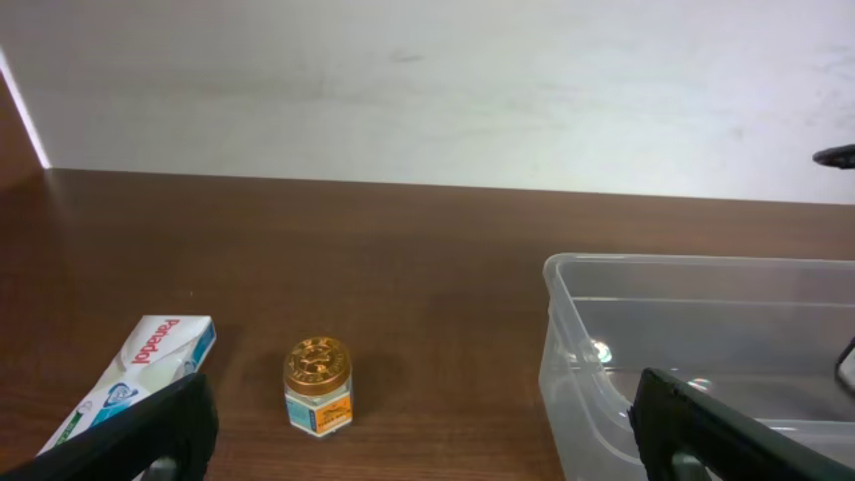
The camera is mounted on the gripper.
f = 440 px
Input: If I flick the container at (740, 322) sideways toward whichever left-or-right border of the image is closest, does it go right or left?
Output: right
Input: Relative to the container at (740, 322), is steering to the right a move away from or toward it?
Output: toward
